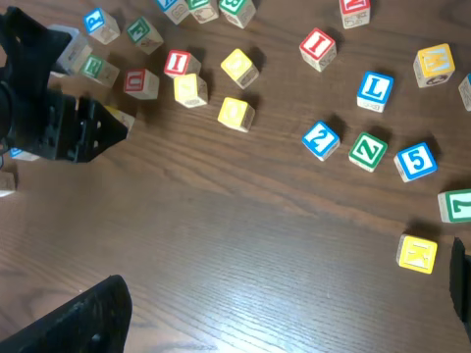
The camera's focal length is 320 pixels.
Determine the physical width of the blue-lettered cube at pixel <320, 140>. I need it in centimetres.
3.3
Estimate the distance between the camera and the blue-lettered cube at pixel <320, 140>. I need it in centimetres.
33.8
